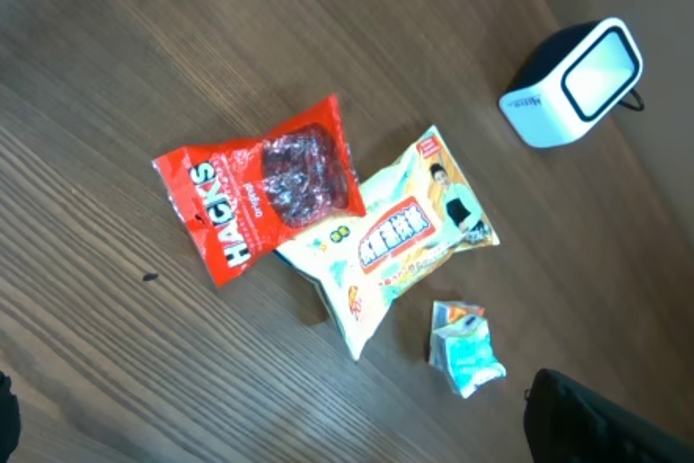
Prompt: If pixels are streamed from the bottom row upward, does the red foil packet at (259, 185) arrive before the yellow wipes pack?
[1] yes
[2] no
Response: 2

Prompt: Of the gripper's left or right sides in the wrist camera view, which one lacks the yellow wipes pack?
[1] right
[2] left
Response: 2

Prompt: To separate the yellow wipes pack from the gripper, is it good advice to move the yellow wipes pack toward the camera image's right?
[1] yes
[2] no
Response: 1

Prompt: If you index the photo as a matrix with rows counted from the top, does the red foil packet at (259, 185) sit in an earlier row than the yellow wipes pack?
[1] no
[2] yes
Response: 2

